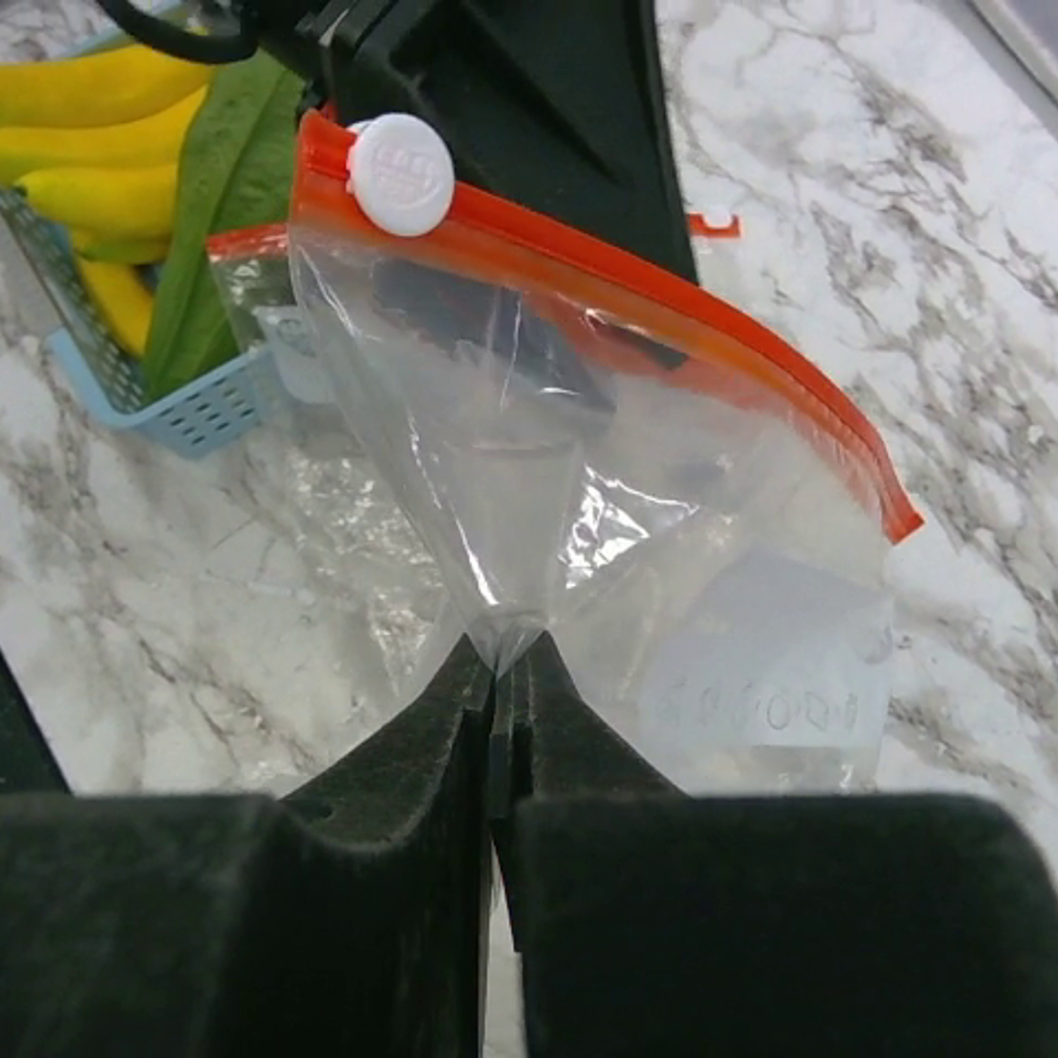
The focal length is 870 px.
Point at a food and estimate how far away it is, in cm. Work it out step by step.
Pixel: (131, 82)
Opposite edges: (65, 60), (74, 126)
Size in pixels = sqrt((74 - 65)^2 + (126 - 60)^2) = 67 px
Real size ≈ 3.3 cm
Distance from the camera = focal length * real size / size in pixels = 870 * 3.3 / 67 = 42.9 cm
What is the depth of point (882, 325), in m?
0.518
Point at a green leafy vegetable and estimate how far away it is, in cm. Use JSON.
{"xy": [239, 153], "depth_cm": 38.9}
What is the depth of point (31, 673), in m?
0.459
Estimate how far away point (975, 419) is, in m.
0.505
